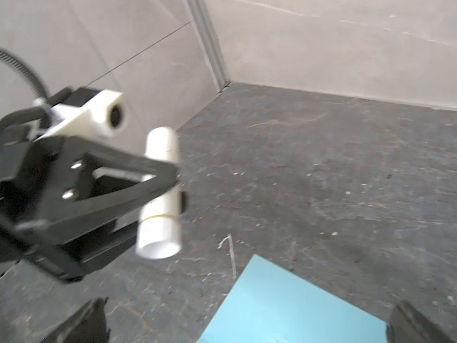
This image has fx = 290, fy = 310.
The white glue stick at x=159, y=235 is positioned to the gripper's left.
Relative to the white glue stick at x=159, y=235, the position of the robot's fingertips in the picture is lower.
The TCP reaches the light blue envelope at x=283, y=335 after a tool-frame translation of 4.0 cm right, 22.0 cm down and 13.0 cm forward.
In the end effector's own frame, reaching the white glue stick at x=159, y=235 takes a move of 5.2 cm left, 3.4 cm down and 7.3 cm forward.
